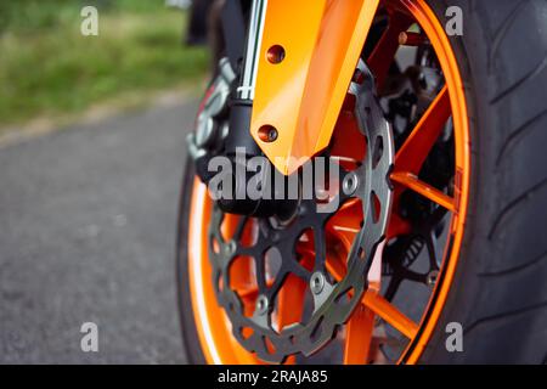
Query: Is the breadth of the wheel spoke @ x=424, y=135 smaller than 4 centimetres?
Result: Yes.
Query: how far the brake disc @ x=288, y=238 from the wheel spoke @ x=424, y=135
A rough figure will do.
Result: 18 centimetres.
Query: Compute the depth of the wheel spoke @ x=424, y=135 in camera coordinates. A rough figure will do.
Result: 130 centimetres.
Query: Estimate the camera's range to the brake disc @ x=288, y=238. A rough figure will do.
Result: 136 centimetres.
